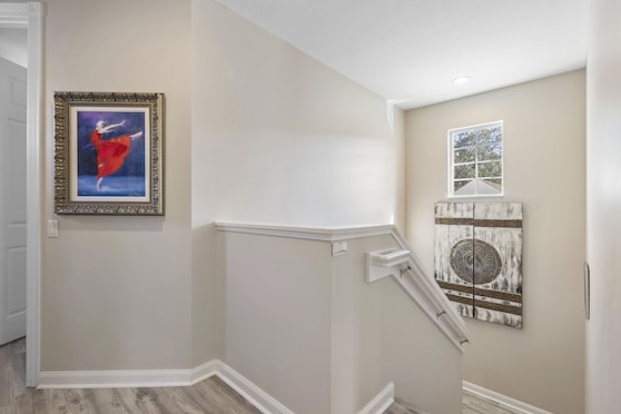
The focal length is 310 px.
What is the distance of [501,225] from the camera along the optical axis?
11.9ft

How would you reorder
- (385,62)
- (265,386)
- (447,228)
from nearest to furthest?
(265,386) → (385,62) → (447,228)

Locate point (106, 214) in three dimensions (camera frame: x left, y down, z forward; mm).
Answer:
(1301, 47, 1929)

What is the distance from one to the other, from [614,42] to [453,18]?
4.52 ft

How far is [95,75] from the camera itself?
6.38 ft

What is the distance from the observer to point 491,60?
3.02 m

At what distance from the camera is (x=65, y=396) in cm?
180

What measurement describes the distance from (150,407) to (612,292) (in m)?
2.32

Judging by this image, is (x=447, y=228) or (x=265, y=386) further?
(x=447, y=228)

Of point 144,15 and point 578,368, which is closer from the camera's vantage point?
point 144,15

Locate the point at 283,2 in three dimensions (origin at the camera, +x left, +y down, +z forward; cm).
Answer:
(20, -147, 221)

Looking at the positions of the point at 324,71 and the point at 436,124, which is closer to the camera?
the point at 324,71

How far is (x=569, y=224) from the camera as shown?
324 cm

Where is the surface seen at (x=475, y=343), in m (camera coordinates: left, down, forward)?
(-2.03, 1.68, 3.77)

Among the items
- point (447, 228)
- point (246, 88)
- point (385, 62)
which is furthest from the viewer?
point (447, 228)

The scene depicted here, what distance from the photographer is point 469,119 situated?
3967mm

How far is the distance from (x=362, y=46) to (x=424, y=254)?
2.86 m

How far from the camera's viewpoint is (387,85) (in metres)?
3.68

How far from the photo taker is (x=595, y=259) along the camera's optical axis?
1897mm

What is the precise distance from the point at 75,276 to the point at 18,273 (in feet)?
3.80

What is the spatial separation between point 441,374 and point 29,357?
2843mm

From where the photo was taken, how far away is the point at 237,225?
6.38 ft

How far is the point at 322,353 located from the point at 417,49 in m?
2.72
